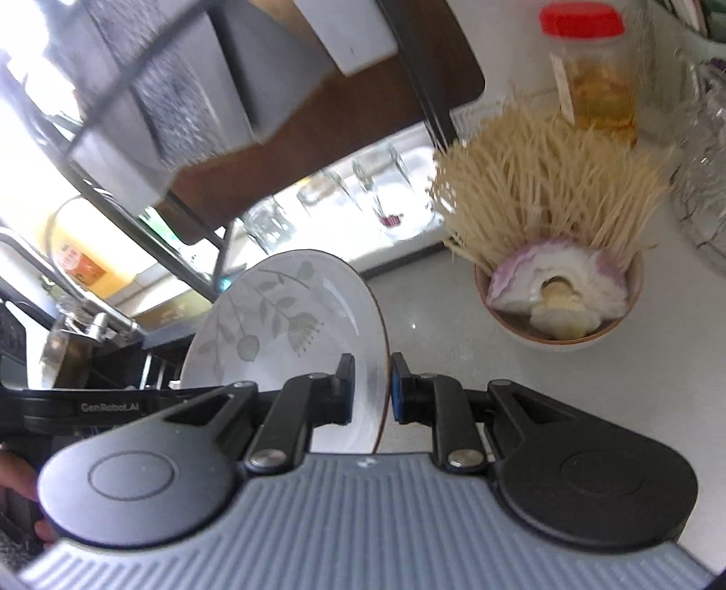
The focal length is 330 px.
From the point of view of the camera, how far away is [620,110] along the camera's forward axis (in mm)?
252

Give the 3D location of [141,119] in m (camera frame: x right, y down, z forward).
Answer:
(-0.172, -0.122, 0.195)

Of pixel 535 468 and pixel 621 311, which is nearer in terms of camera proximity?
pixel 535 468

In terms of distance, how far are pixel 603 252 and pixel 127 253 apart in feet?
2.48

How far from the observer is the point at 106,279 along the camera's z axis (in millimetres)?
552

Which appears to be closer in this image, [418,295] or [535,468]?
[535,468]

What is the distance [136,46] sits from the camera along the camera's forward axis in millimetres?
149

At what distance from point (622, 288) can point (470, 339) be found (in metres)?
0.14

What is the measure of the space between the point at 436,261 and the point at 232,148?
0.694ft

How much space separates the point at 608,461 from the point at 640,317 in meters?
0.23

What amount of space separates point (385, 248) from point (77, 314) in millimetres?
610

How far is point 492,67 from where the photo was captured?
308mm

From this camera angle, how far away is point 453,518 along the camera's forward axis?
4.0 centimetres

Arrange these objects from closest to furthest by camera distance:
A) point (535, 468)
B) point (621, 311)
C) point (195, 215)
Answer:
1. point (535, 468)
2. point (621, 311)
3. point (195, 215)

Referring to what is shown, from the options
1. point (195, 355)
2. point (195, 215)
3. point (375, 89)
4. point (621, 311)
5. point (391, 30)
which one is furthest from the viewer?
point (195, 215)

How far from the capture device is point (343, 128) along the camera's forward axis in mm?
295

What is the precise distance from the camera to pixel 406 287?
0.32 m

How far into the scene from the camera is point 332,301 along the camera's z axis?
0.588 ft

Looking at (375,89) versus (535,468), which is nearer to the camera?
(535,468)

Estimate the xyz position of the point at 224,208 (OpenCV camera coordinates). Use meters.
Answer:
(-0.162, -0.081, 0.359)

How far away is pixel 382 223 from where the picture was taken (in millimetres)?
356

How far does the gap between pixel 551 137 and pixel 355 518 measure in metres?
0.23

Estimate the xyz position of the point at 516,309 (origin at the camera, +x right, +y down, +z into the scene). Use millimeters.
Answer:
(86, 18, 176)
